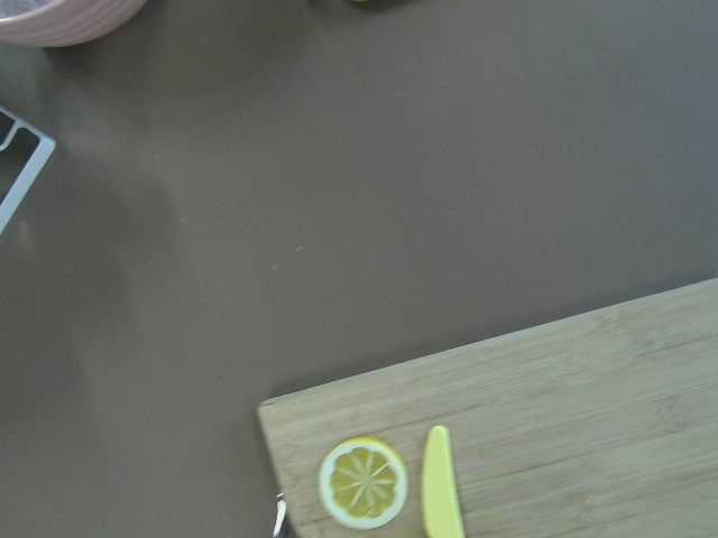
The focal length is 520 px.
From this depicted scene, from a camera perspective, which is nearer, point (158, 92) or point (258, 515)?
point (258, 515)

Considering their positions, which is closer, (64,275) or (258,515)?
(258,515)

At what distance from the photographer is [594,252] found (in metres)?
0.353

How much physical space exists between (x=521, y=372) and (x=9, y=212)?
1.278ft

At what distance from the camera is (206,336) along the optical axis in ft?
1.232

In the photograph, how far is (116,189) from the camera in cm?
38.9

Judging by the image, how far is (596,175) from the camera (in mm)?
357

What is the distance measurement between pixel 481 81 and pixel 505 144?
0.158 feet

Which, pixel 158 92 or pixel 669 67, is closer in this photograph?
pixel 669 67

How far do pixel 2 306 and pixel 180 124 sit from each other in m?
0.192

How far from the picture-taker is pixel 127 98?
392 millimetres

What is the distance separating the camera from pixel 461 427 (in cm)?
33.8

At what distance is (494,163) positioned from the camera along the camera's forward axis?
36.4cm

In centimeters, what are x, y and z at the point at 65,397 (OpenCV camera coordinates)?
(-21.6, 9.2, 38.3)

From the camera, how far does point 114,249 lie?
386 millimetres

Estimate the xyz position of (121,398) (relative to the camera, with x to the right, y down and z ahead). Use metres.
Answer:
(-0.173, 0.092, 0.378)

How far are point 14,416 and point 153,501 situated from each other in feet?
0.406

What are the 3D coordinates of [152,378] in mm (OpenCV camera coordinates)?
(-150, 77, 377)

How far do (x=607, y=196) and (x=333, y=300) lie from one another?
0.201 m

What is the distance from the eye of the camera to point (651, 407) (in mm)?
329

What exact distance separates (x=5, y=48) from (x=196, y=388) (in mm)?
305
